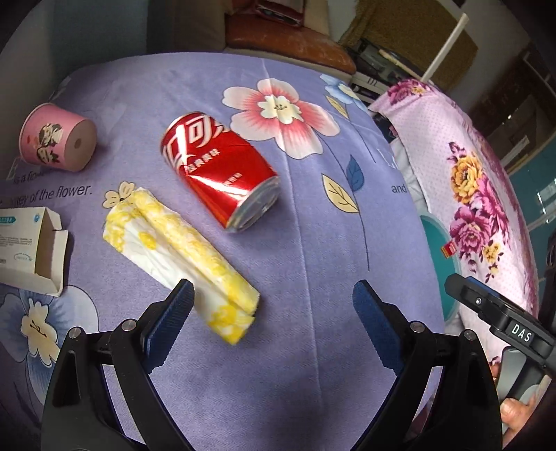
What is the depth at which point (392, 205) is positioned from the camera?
24.3 centimetres

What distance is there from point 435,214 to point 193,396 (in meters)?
0.635

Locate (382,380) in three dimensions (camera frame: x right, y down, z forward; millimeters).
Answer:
(111, 155, 149)

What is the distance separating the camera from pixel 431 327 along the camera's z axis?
0.618ft

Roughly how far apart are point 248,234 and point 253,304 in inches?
2.40

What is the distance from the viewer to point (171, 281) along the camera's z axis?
0.129 meters

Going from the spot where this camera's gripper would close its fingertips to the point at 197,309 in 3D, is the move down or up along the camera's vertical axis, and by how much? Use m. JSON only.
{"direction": "down", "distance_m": 0.021}

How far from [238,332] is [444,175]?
61.0 centimetres

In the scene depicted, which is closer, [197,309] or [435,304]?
[197,309]

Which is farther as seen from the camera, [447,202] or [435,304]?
[447,202]

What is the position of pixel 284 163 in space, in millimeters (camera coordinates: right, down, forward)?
(14, -65, 218)

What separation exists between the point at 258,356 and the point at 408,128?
707mm

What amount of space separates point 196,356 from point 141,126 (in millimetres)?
235

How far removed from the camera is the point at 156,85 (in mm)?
221

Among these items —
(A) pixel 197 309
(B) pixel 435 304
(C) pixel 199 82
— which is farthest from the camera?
(C) pixel 199 82

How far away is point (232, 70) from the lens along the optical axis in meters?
0.273

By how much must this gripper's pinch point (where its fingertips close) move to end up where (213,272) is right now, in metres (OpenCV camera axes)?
(-0.038, -0.004, 0.004)

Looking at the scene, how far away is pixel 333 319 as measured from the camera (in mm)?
165

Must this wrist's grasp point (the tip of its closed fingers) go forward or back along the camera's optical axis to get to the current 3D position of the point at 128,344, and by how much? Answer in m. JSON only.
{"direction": "back", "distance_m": 0.074}

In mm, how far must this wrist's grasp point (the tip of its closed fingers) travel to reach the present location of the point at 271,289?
36

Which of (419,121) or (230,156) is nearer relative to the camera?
(230,156)

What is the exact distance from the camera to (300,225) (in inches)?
7.60

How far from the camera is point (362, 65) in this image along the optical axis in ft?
3.688

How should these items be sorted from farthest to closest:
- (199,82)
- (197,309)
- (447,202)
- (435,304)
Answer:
(447,202), (199,82), (435,304), (197,309)

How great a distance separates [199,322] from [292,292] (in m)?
0.076

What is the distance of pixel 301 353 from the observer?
0.146 metres

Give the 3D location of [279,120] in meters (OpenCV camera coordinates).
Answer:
(0.010, -0.134, 0.247)
